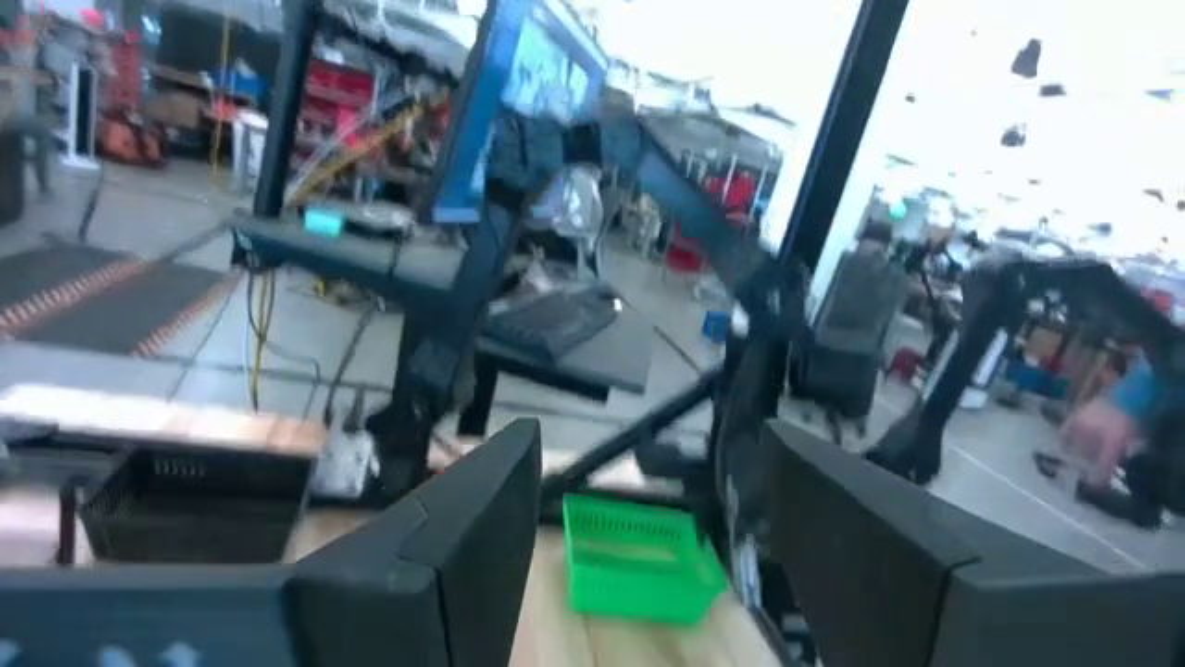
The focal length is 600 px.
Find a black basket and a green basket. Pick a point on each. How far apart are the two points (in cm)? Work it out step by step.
Black basket: pixel (204, 506), depth ~ 54.4 cm
Green basket: pixel (652, 593), depth ~ 55.2 cm
Gap across the image ~ 41.9 cm
Depth gap = 55.2 - 54.4 = 0.8 cm
Distance = sqrt(gap across the image**2 + depth gap**2) = sqrt(41.9**2 + 0.8**2) = 41.9 cm
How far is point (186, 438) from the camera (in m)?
0.644
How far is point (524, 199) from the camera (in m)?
0.531
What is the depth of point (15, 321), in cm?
250.9
